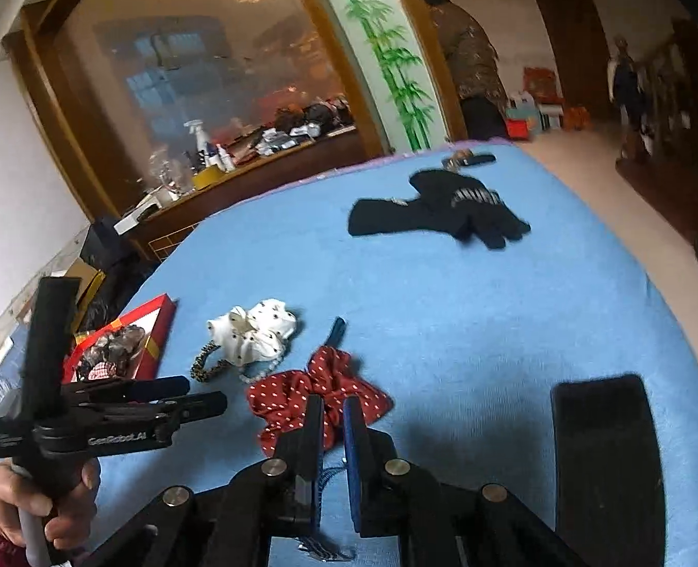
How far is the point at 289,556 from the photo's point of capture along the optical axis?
143mm

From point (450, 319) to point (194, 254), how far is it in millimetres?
599

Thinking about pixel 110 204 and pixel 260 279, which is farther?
pixel 110 204

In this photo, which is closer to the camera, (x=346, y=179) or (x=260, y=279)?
(x=260, y=279)

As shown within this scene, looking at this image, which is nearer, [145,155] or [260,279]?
[260,279]

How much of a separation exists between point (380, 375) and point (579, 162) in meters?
3.057

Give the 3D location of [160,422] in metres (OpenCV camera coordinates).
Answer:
(-0.104, 0.074, 0.139)

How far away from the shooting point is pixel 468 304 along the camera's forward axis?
278 mm

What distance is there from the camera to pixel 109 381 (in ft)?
0.653

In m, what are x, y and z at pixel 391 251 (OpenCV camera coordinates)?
(0.053, -0.041, 0.394)

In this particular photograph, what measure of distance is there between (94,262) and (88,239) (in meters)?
0.142

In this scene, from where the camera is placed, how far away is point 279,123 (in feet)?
2.999

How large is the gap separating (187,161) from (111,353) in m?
0.944

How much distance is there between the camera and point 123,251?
4.213ft

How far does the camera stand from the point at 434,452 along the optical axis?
180mm

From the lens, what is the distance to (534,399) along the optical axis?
18.2 cm

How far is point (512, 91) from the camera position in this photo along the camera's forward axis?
3.158m

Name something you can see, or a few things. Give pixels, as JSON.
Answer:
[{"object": "red polka-dot hair bow", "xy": [322, 392]}]
